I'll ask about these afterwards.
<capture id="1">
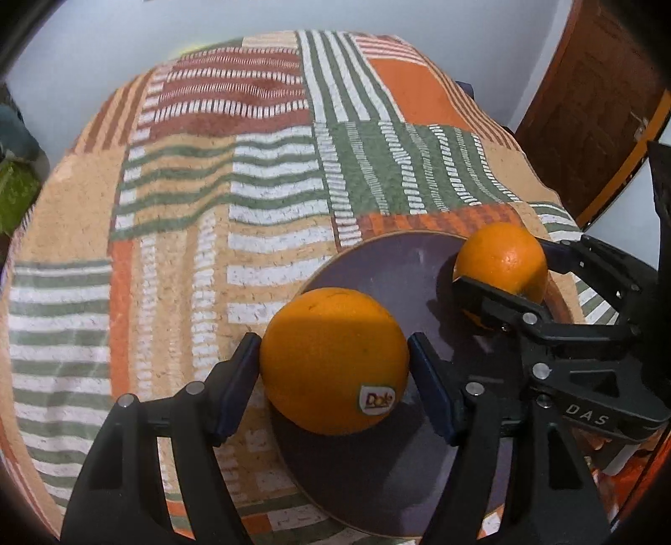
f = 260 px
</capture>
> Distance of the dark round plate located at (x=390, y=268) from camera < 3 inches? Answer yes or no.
No
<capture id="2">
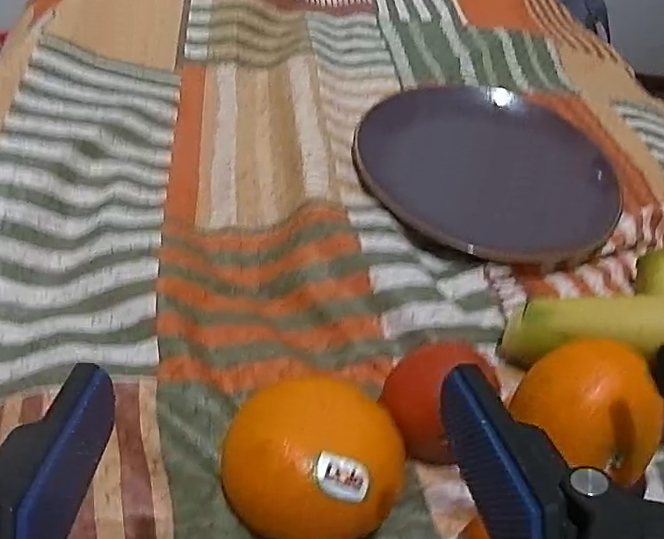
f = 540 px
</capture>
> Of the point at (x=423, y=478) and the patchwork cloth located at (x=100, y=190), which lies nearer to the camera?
point at (x=423, y=478)
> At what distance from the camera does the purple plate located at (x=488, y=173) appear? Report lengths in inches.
14.5
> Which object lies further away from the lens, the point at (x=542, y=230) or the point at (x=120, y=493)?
point at (x=542, y=230)
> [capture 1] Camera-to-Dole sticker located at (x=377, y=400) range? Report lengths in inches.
3.4
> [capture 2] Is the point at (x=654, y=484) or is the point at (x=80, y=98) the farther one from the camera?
point at (x=80, y=98)
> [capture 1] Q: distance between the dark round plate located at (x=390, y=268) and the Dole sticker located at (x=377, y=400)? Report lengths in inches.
3.3
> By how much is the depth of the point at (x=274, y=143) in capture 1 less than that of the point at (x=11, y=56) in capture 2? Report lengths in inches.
4.4
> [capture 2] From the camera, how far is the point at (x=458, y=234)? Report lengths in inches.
12.2
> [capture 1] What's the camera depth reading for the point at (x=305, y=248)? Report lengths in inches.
6.7
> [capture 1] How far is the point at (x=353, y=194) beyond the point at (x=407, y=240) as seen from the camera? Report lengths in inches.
1.5
